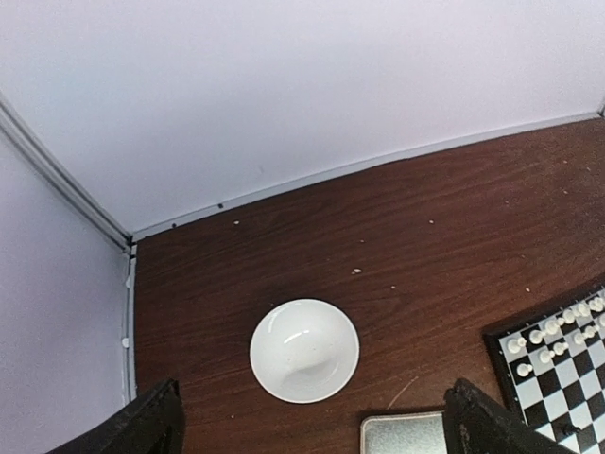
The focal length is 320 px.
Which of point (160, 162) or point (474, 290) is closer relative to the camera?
point (474, 290)

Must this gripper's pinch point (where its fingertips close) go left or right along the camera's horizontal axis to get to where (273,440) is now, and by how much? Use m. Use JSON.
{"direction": "left", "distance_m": 0.047}

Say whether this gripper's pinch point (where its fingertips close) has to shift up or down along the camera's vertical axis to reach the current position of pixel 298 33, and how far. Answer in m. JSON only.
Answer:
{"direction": "up", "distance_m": 0.311}

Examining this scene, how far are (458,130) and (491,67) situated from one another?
0.458 ft

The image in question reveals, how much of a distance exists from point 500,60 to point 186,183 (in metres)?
0.584

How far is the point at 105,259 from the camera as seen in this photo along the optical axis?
0.501 meters

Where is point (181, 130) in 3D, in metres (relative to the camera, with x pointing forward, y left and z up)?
(0.423, 0.190, 0.155)

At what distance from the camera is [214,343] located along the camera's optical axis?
0.414 meters

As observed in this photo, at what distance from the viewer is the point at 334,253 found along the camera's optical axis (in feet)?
1.507

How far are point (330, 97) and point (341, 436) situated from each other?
1.499 ft

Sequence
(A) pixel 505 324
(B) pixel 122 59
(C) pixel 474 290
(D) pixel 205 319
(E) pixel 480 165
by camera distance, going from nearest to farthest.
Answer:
(B) pixel 122 59 → (A) pixel 505 324 → (C) pixel 474 290 → (D) pixel 205 319 → (E) pixel 480 165

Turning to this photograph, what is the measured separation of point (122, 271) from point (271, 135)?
38.2cm

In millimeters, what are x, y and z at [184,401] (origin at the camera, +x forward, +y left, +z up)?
(373, 173, -226)

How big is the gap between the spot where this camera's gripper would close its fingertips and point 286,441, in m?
0.310

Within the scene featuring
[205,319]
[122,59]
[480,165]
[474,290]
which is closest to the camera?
[122,59]

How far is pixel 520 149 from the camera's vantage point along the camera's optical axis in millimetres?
509

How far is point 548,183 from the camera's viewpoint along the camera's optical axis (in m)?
0.459

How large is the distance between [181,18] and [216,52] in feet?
0.215

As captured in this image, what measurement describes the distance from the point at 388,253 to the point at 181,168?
347 millimetres

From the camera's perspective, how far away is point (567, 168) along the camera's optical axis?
469mm

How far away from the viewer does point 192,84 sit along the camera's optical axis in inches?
14.64

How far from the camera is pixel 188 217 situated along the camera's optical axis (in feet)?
1.806

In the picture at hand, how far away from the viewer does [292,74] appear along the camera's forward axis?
0.398 metres

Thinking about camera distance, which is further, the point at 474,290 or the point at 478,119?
the point at 478,119

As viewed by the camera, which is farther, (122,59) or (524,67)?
(524,67)

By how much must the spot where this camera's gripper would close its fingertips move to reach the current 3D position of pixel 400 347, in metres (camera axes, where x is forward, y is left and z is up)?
(0.280, -0.111, -0.087)

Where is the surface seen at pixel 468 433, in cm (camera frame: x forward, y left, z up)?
(7.5, -4.7, -5.9)
